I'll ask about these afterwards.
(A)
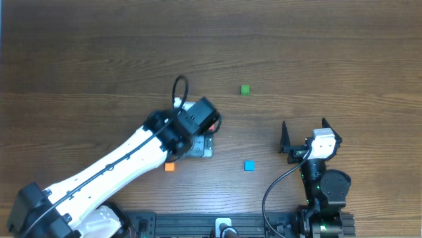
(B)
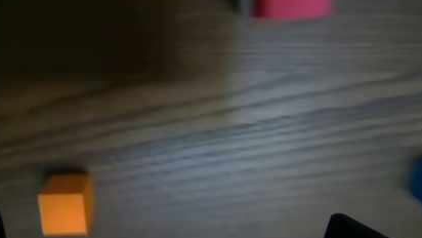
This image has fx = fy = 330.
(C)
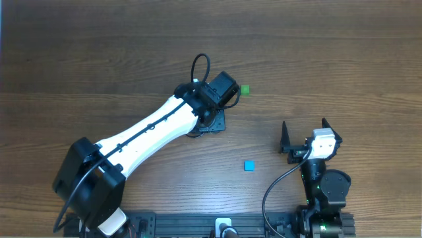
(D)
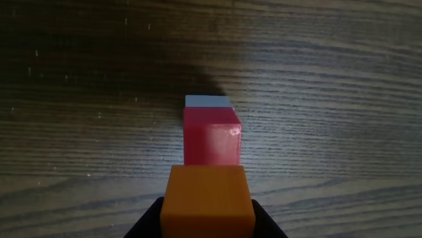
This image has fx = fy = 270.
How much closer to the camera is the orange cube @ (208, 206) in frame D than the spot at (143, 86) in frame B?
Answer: 110 millimeters
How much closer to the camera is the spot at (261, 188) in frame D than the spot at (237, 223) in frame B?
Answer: 33 millimeters
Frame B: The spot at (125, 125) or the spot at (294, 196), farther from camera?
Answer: the spot at (294, 196)
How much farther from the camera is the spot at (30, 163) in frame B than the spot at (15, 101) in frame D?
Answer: 33 millimeters
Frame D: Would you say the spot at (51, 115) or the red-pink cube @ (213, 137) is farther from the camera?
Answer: the spot at (51, 115)
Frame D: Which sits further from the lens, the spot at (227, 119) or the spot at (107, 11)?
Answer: the spot at (107, 11)
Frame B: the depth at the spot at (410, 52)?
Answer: roughly 211 millimeters
